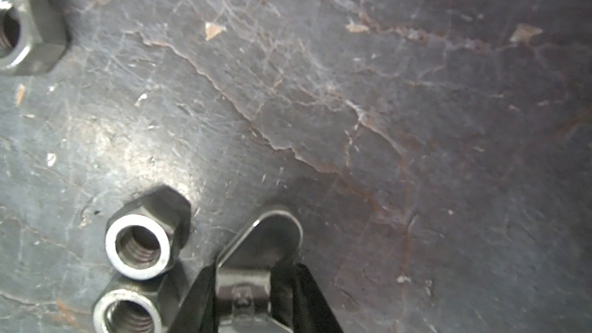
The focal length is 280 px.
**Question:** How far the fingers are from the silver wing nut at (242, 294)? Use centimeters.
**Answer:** 1.3 centimeters

